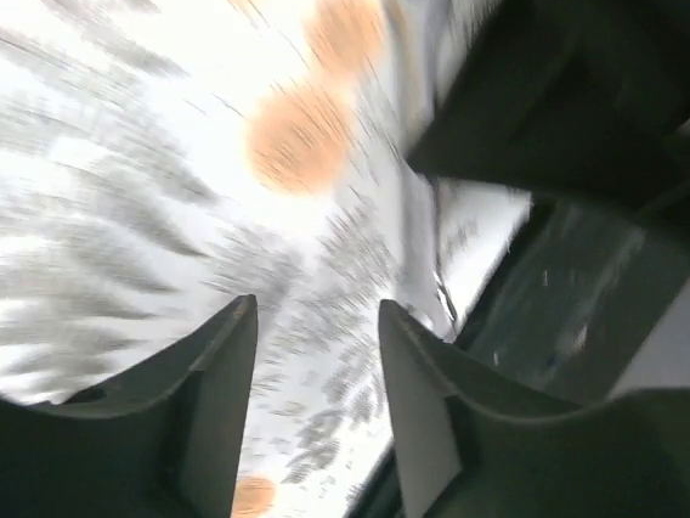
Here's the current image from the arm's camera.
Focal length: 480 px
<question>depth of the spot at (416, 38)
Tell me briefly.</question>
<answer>Depth: 17.4 cm.</answer>
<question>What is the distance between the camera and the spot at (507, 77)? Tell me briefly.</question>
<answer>Roughly 12.9 cm from the viewpoint.</answer>
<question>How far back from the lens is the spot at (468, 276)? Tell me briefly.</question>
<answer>Looks like 22.7 cm.</answer>
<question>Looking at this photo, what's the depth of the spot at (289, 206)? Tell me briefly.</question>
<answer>Depth: 18.2 cm.</answer>
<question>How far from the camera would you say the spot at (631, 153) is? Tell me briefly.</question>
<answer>Looks like 11.2 cm.</answer>
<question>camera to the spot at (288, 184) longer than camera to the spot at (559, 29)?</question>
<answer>yes</answer>
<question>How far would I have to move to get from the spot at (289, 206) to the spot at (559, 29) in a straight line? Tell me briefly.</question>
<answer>About 10.6 cm, straight-line.</answer>
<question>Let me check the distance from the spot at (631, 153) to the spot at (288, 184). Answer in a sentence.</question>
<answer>My estimate is 11.0 cm.</answer>
